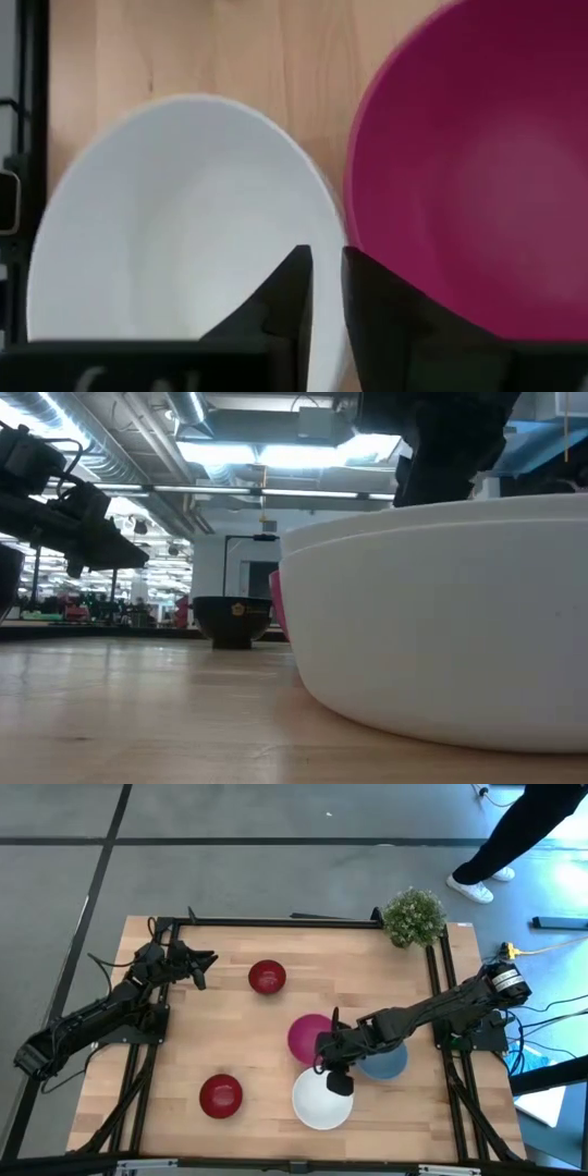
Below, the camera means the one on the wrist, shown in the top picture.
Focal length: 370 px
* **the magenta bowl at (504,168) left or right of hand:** right
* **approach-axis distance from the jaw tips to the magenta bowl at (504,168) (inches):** 3.1
